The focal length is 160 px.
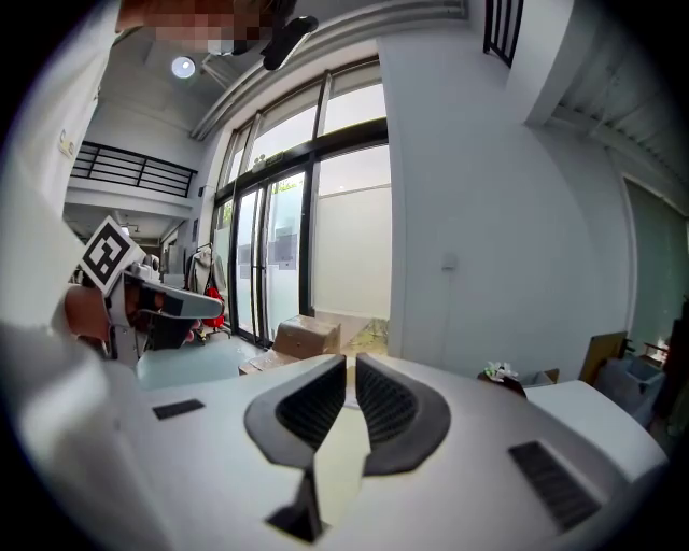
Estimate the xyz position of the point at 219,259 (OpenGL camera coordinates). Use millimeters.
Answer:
(-2185, 210, -2315)

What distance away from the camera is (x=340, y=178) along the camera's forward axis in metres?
1.619

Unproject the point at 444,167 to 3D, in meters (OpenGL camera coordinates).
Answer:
(0.669, 0.735, -0.920)

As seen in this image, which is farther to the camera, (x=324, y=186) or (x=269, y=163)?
(x=269, y=163)

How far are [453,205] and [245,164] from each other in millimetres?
3436

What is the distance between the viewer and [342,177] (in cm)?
160.9

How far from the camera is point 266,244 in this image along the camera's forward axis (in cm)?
205.2

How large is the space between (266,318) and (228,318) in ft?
3.863

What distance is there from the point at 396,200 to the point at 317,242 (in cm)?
97.4

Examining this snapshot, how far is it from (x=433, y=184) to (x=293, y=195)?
161.3 centimetres

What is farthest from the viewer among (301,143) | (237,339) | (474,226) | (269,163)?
(237,339)

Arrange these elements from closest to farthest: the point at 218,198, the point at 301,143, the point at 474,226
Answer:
the point at 474,226, the point at 301,143, the point at 218,198

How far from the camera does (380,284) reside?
1438 mm

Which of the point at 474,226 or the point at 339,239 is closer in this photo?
the point at 474,226

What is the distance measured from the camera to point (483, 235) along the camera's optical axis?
835 mm

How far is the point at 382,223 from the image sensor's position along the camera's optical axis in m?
1.432

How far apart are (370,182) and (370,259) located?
2.555 feet

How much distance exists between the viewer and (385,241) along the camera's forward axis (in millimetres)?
1419

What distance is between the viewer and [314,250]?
173.6cm

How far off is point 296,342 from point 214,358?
1.582 meters

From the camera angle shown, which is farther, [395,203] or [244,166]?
[244,166]

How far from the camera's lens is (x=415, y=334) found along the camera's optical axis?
1.009 m

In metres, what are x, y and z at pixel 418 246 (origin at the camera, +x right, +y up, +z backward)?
(0.460, 0.167, -1.011)
